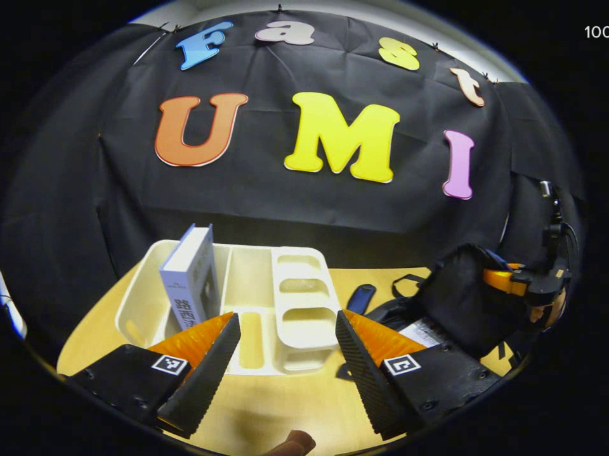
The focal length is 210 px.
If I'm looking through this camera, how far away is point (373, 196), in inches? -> 21 in
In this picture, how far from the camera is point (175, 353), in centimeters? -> 7 cm
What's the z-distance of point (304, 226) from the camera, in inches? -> 22 in
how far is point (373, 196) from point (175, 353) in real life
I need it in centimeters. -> 56 cm
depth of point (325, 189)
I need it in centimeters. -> 53 cm
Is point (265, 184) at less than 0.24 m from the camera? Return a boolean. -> False
